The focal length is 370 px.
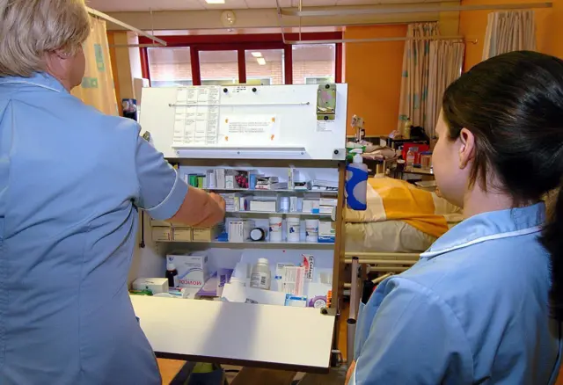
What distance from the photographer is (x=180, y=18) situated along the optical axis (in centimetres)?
482

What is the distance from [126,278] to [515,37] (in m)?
2.99

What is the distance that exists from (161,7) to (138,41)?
92 centimetres

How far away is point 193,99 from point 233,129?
0.68ft

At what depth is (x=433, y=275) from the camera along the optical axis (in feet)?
1.69

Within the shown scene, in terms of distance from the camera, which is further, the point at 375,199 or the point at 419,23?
the point at 419,23

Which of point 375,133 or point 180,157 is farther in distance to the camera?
point 375,133

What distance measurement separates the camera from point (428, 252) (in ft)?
1.98

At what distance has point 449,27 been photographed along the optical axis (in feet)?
14.7

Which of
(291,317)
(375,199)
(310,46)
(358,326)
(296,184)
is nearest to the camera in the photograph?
(358,326)

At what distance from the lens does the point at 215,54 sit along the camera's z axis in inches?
216

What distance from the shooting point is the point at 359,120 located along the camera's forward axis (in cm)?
347

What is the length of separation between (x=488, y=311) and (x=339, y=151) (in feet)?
2.87

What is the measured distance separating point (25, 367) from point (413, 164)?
345 centimetres

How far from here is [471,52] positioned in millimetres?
4070

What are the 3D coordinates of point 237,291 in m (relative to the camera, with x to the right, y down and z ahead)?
(-0.18, 0.41, 1.53)

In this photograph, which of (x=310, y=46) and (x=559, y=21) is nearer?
(x=559, y=21)

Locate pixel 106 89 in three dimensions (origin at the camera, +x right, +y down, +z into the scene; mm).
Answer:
(-1155, -684, 2426)

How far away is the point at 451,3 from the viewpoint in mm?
4457

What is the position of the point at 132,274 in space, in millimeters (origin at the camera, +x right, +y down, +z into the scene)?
(-619, 342, 1523)

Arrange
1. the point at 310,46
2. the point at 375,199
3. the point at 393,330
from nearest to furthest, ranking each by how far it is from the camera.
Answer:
the point at 393,330 → the point at 375,199 → the point at 310,46

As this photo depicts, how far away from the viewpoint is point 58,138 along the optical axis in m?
0.71

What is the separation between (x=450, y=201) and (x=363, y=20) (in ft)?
14.9
